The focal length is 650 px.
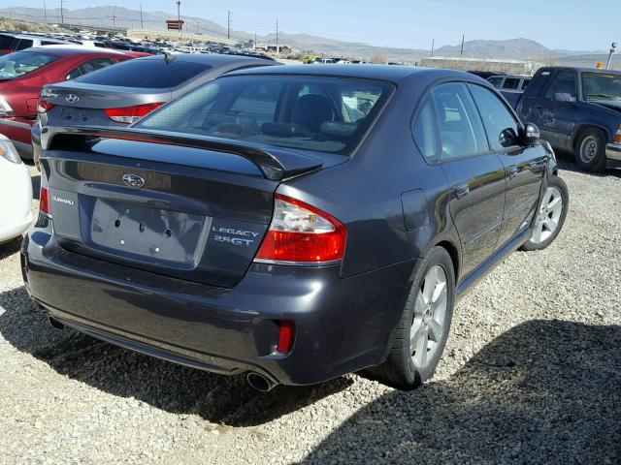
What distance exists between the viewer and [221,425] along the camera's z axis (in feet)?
9.75

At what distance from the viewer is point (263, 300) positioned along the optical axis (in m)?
2.51

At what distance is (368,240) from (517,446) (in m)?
1.15

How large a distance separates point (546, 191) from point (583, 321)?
170 centimetres

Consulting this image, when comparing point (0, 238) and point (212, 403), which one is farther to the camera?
point (0, 238)

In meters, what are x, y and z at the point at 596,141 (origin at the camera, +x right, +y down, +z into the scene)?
(4.88, -1.55, 11.11)

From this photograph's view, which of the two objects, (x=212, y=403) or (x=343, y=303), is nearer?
(x=343, y=303)

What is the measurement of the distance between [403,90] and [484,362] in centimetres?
162

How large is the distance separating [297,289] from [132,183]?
2.76 ft

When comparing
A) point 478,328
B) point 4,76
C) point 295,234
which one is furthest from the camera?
point 4,76

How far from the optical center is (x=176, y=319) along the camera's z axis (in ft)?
8.63

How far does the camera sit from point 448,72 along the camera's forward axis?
4004 millimetres

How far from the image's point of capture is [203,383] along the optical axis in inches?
132

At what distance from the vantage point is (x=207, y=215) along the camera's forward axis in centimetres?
258

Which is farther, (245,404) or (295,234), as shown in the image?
(245,404)

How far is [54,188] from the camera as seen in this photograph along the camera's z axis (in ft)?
10.0

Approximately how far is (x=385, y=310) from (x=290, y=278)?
56 centimetres

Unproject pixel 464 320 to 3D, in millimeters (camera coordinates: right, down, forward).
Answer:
(1031, 589, 4363)

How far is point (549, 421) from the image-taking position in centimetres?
309

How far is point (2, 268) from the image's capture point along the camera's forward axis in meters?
4.84

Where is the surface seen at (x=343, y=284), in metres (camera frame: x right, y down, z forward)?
(0.14, 0.21, 2.63)

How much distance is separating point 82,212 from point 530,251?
14.5ft

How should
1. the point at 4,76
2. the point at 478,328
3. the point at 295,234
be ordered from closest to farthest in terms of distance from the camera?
the point at 295,234 < the point at 478,328 < the point at 4,76
